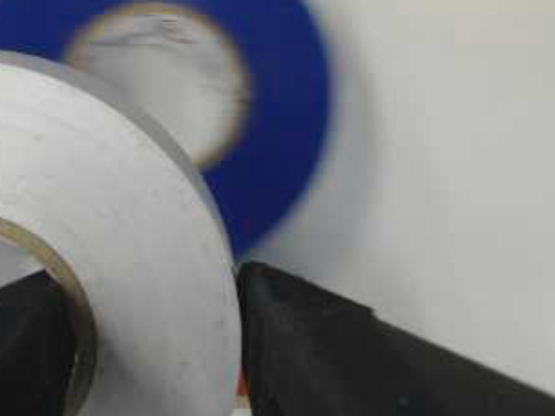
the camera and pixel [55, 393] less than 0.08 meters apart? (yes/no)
no
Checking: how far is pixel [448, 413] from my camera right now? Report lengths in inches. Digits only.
4
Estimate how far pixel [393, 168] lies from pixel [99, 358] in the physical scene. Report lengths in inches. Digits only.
5
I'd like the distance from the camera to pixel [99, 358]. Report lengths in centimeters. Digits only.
15
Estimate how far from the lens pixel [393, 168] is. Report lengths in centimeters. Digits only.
27
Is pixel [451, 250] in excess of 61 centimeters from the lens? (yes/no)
no
